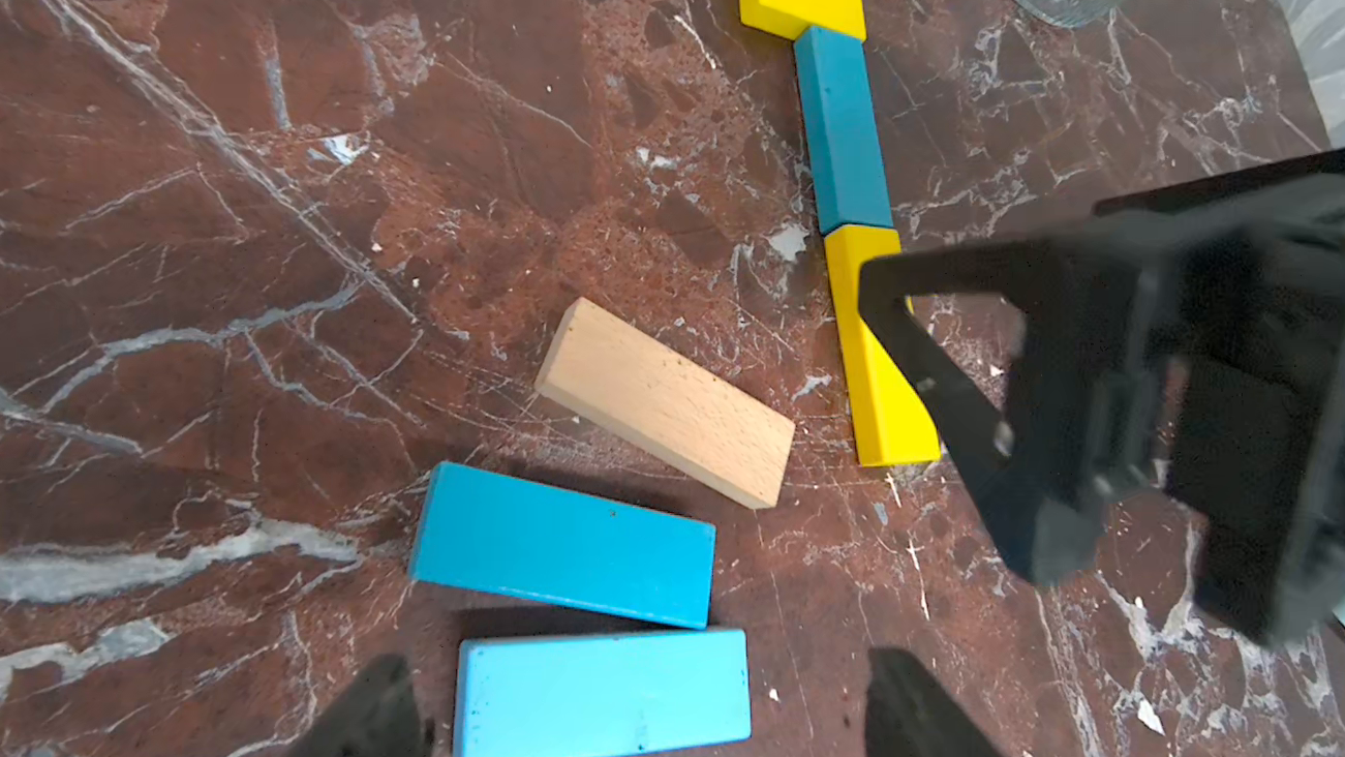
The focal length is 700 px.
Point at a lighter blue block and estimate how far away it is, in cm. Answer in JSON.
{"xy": [848, 170], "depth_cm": 29.7}
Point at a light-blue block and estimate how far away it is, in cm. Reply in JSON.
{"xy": [558, 699], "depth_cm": 19.0}
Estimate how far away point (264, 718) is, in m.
0.17
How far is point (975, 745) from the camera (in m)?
0.07
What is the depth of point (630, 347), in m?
0.23
